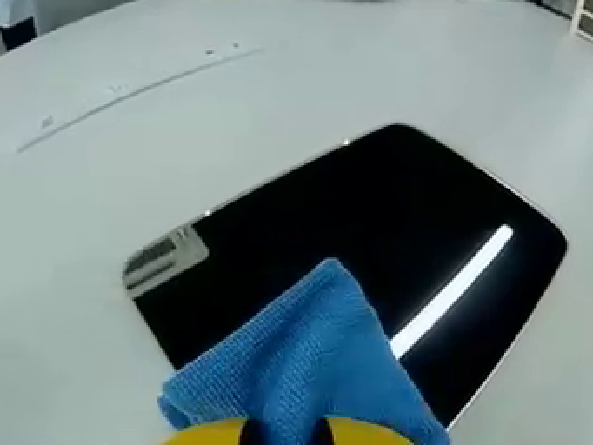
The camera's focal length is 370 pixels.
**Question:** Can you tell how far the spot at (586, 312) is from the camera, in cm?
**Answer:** 16.3

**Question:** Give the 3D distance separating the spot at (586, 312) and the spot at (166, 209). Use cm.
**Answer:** 26.2

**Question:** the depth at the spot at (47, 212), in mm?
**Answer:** 212

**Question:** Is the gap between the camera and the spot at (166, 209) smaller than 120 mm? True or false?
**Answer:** false

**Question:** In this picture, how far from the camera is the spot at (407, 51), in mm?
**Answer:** 416

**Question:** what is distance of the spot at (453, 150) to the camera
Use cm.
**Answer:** 25.2

